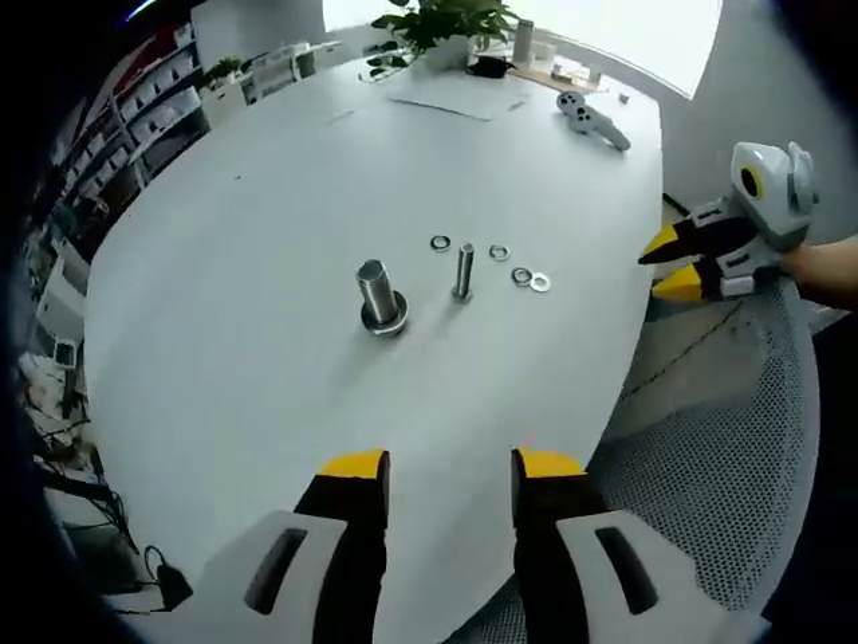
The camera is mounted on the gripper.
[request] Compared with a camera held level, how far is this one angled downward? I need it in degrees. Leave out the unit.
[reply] 64
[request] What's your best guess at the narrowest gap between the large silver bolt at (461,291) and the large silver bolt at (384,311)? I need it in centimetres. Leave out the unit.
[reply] 3.8
